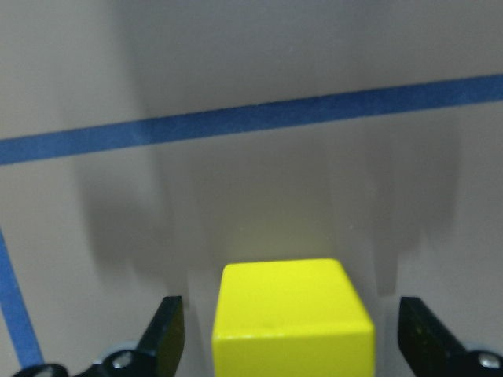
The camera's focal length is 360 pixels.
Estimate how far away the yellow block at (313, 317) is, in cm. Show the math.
Real size ≈ 5.3 cm
Opposite edges: (214, 317), (369, 317)
Apparent size = 369 - 214 = 155 px
Depth = focal length × real size / apparent size = 360 × 5.3 / 155 = 12.3 cm
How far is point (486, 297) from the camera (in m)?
0.173
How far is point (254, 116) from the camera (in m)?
0.152
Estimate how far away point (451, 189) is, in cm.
16.0
